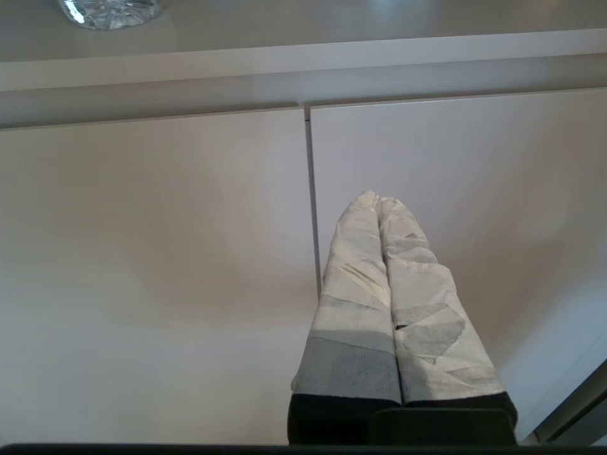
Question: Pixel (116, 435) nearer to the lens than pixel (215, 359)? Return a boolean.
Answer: False

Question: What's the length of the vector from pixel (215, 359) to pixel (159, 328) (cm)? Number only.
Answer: 10.8

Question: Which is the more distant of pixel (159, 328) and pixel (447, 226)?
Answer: pixel (159, 328)

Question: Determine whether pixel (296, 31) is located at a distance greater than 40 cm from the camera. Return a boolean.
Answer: False

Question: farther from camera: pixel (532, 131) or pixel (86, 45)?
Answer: pixel (532, 131)

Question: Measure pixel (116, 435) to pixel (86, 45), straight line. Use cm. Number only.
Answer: 67.4

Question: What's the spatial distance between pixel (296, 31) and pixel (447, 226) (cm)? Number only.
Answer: 24.0

